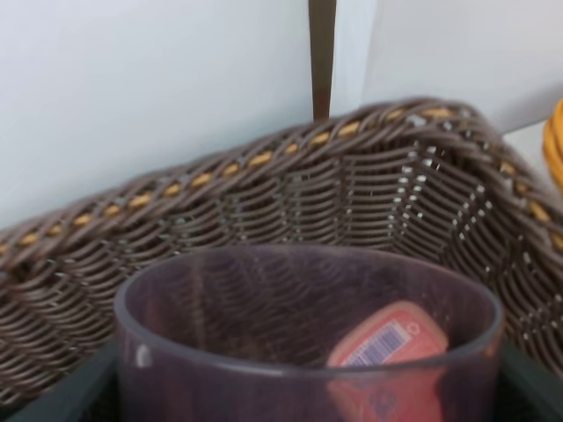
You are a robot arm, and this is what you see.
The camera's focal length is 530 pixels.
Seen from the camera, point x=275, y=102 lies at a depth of 11.5 in.
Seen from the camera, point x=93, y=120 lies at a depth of 10.2 in.
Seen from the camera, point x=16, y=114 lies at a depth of 9.5 in.
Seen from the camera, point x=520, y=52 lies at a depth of 11.7 in.
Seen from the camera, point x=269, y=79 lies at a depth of 11.1 in.
